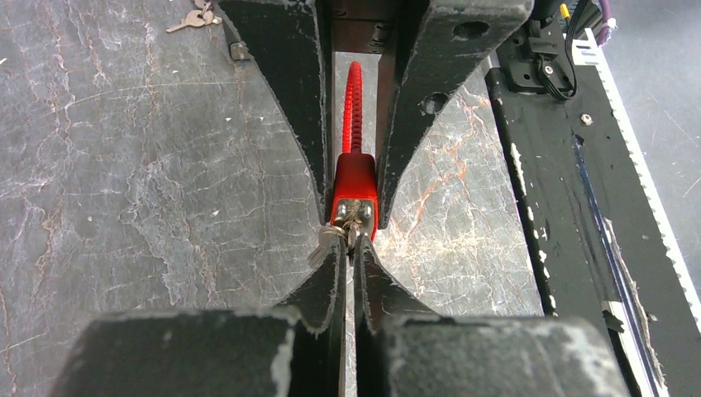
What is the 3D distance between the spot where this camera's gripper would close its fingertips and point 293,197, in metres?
0.111

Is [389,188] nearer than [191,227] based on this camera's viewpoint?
Yes

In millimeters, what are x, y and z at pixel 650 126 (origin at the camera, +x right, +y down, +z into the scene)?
(273, -68, 328)

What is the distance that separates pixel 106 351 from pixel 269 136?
0.242 m

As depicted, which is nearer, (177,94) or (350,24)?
(350,24)

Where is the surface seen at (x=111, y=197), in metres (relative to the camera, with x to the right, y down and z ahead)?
(-0.158, -0.002, 0.229)

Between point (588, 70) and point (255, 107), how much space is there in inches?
12.33

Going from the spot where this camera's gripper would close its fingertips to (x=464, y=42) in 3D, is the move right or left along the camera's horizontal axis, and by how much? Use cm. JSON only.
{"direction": "right", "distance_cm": 2.7}

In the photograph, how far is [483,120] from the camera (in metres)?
0.301

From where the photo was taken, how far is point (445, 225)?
0.263 meters

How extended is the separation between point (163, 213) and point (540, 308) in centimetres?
26.6

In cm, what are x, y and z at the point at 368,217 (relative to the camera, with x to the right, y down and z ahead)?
(0.5, 0.7, 14.6)

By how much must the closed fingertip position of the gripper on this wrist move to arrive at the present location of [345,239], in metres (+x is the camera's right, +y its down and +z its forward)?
(-0.002, -0.002, -0.003)

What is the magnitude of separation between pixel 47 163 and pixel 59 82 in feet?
0.207

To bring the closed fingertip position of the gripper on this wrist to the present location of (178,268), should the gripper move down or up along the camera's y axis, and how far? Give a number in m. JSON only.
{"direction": "down", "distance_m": 0.024}

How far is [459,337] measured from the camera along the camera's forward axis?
0.032 metres

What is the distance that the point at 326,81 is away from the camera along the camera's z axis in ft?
0.350

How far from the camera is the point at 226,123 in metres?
0.260

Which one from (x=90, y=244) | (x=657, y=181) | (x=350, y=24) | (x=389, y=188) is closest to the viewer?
(x=350, y=24)

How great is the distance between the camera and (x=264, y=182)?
9.84 inches

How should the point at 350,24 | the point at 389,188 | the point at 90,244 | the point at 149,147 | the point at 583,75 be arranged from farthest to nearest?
the point at 583,75 → the point at 149,147 → the point at 90,244 → the point at 389,188 → the point at 350,24

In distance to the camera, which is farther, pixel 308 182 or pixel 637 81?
pixel 637 81

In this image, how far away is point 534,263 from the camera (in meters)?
0.266

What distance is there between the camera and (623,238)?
281mm

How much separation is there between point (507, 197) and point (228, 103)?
0.225 m

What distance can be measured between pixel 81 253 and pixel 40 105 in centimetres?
11.2

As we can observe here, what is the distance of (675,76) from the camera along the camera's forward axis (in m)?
0.358
